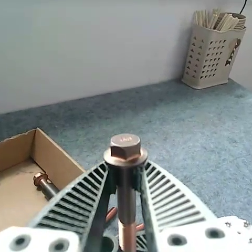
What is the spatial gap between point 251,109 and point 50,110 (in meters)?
0.476

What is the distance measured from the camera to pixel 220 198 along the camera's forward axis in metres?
0.350

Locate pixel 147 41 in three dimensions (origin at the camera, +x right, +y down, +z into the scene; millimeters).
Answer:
(52, -202, 568)

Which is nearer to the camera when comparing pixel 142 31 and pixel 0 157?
pixel 0 157

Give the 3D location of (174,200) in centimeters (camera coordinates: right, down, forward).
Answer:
(1.9, 2.9, 9.3)

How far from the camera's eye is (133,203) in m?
0.133

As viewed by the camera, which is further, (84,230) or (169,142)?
(169,142)

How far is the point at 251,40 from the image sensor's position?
759mm

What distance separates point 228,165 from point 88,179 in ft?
1.192

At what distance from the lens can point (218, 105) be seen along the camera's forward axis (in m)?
0.586

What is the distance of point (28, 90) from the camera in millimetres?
480

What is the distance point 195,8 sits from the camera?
0.591m

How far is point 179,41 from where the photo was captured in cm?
62.2

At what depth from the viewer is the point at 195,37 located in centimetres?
61.0

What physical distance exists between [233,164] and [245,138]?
9.6 centimetres

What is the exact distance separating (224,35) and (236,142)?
0.288 m

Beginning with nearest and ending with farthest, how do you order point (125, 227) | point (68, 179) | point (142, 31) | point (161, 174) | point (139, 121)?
point (161, 174), point (125, 227), point (68, 179), point (139, 121), point (142, 31)
